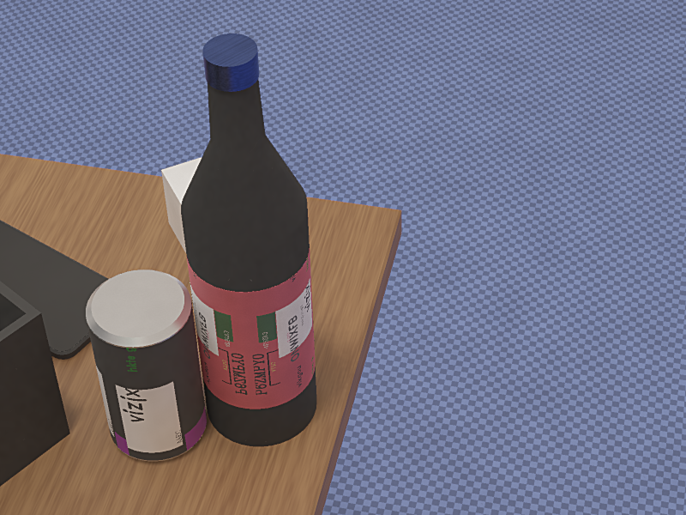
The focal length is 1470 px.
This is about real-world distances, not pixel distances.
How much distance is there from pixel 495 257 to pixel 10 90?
89.0 centimetres

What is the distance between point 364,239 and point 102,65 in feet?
4.911

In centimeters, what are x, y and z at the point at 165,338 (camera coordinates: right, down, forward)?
(-10.8, 5.0, 89.6)

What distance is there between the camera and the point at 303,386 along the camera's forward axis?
3.165 feet

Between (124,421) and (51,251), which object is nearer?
(124,421)

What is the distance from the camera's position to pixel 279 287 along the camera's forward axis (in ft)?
2.899

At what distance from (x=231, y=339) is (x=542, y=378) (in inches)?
45.41

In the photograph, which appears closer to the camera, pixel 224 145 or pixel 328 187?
pixel 224 145

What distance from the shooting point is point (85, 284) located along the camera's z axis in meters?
1.083

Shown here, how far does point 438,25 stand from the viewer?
2.586 m

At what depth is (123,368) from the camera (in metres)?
0.908

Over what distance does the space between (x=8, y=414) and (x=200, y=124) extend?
1504 millimetres

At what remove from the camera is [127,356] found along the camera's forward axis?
2.947 ft

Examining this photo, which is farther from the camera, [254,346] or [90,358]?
[90,358]

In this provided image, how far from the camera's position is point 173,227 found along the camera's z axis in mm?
1129

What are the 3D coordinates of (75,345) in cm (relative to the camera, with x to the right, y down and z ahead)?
(-19.0, 6.2, 104.1)

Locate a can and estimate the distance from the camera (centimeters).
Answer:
[147,364], 90.4 centimeters

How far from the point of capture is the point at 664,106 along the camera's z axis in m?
2.416
